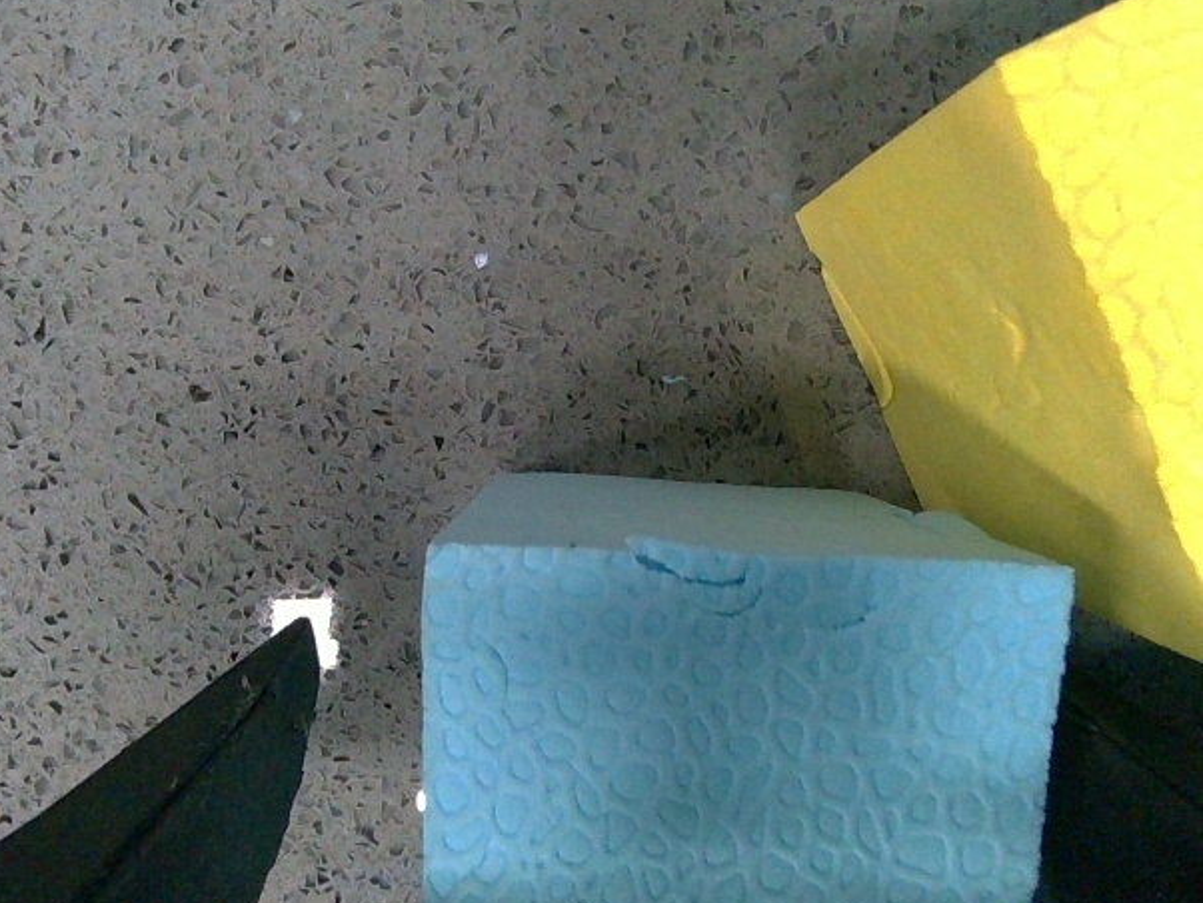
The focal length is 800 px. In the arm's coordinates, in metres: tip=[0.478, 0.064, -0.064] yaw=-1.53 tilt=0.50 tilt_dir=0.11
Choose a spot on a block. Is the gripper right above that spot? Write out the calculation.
Block: pixel (744, 710)
Spot straight below the gripper: (627, 639)
Error right in the picture ~ 0.009 m
Error up in the picture ~ 0.001 m
Picture right, in the arm's axes = (cos(yaw), sin(yaw)) = (cos(-1.53), sin(-1.53)) = (0.041, -0.999)
Picture up, in the arm's axes = (-sin(yaw), cos(yaw)) = (0.999, 0.041)
Move = error right * picture right + error up * picture up = 0.009 * (0.041, -0.999) + 0.001 * (0.999, 0.041) = (0.001, -0.009) m
New position = tip + move = (0.478, 0.064) + (0.001, -0.009) = (0.479, 0.055) m
Distance to move = sqrt(0.001**2 + (-0.009)**2) = 0.009 m
Lined up (within 0.02 m)? 0.009 < 0.02, so yes
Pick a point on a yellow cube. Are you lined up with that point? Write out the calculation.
Yellow cube: pixel (1044, 290)
Spot straight below the gripper: (627, 639)
Error right in the picture ~ 0.036 m
Error up in the picture ~ 0.040 m
Picture right, in the arm's axes = (cos(yaw), sin(yaw)) = (cos(-1.53), sin(-1.53)) = (0.041, -0.999)
Picture up, in the arm's axes = (-sin(yaw), cos(yaw)) = (0.999, 0.041)
Move = error right * picture right + error up * picture up = 0.036 * (0.041, -0.999) + 0.040 * (0.999, 0.041) = (0.041, -0.034) m
New position = tip + move = (0.478, 0.064) + (0.041, -0.034) = (0.519, 0.030) m
Distance to move = sqrt(0.041**2 + (-0.034)**2) = 0.053 m
Lined up (within 0.02 m)? 0.053 >= 0.02, so no
